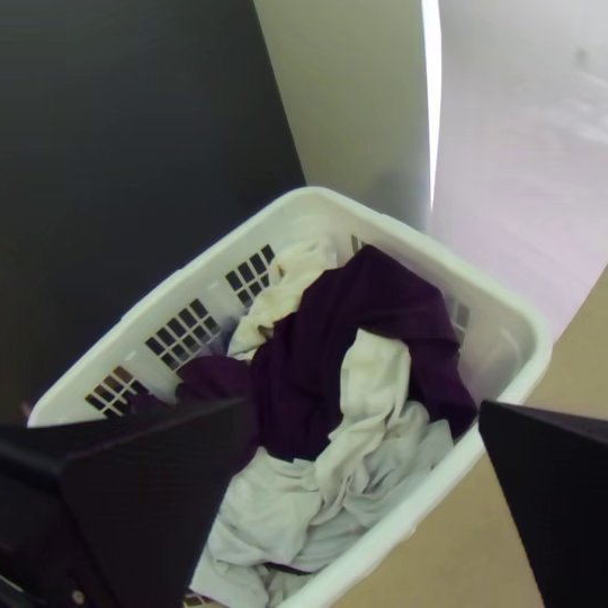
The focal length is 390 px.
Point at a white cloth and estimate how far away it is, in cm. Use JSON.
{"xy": [298, 265], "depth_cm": 52.1}
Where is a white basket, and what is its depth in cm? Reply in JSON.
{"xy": [200, 298], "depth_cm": 49.8}
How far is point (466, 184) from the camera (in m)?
0.67
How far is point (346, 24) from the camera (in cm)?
62.0
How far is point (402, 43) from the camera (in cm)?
56.1
